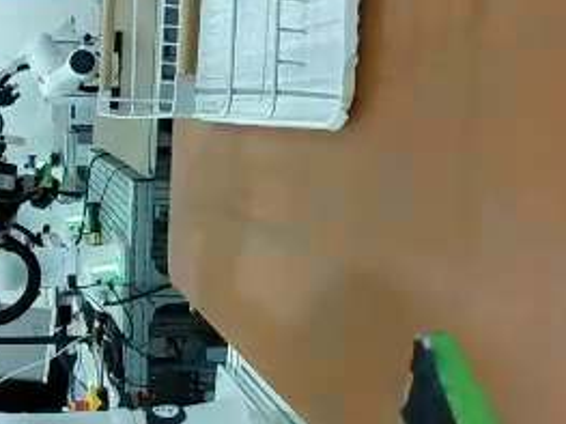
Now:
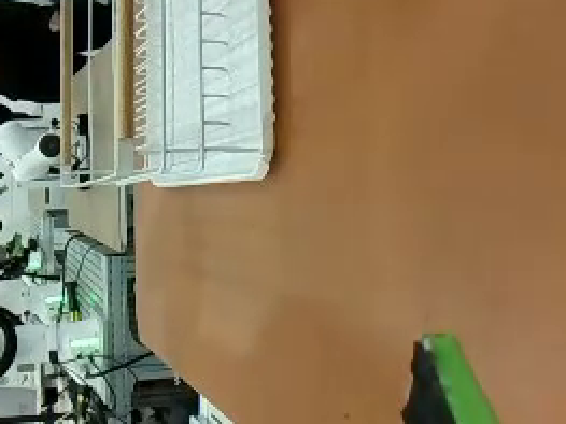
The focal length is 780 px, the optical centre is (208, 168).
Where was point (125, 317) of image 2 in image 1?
[150, 246]
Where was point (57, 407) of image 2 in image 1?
[70, 329]
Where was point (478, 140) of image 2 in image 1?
out of view
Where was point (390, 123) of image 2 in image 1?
[511, 84]
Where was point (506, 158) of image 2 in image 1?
out of view
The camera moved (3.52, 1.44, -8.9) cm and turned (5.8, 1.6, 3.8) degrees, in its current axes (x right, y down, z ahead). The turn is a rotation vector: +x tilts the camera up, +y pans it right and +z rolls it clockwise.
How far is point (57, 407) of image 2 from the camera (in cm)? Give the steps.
Same point in image 1: (70, 329)
Lens distortion: too large to triangulate
Depth ~ 289.8 cm
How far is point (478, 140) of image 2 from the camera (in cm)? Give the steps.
Same point in image 1: out of view, so can't triangulate
Depth ~ 42.0 cm
